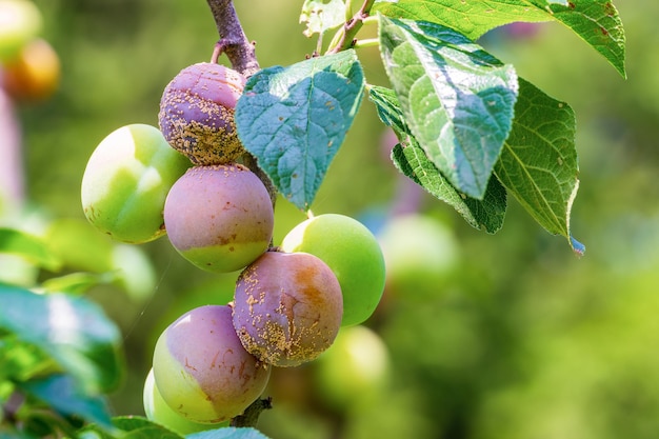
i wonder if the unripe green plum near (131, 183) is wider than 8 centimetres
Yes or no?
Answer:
No.
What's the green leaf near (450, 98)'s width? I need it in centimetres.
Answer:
3.6
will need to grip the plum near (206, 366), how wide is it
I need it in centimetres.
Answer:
3.9
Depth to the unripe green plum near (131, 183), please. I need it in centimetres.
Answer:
42.7
